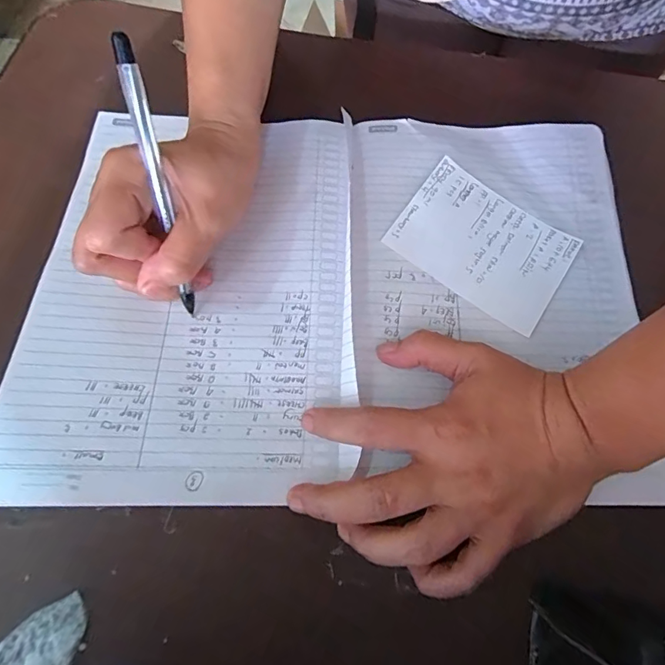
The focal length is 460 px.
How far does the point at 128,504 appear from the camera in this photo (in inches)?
9.18

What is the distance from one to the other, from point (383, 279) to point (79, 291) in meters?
0.174

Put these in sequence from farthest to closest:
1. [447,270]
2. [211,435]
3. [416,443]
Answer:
[447,270]
[211,435]
[416,443]

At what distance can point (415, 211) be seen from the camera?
0.281 m

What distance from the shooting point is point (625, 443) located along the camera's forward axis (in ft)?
0.649

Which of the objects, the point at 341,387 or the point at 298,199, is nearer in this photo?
the point at 341,387

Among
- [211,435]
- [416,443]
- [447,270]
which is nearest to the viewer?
[416,443]

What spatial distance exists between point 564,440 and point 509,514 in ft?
0.140

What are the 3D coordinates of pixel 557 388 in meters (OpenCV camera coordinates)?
(0.110, 0.027, 0.220)

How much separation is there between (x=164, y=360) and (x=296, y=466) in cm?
9.2

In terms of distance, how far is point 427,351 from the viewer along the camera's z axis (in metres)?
0.240

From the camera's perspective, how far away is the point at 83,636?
21.7cm

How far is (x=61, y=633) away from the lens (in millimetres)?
215

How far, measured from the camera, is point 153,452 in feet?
0.794

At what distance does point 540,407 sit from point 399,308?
0.094m

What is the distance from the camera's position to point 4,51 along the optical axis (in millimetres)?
1367

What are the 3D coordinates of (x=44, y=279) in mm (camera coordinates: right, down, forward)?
(-161, -31, 269)

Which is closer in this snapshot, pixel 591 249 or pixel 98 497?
pixel 98 497

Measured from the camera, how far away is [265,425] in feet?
0.821

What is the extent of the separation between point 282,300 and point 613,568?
0.221m

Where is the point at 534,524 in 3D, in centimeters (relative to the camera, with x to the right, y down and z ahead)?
(9.5, 9.0, 21.7)

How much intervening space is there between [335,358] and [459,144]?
17.5cm
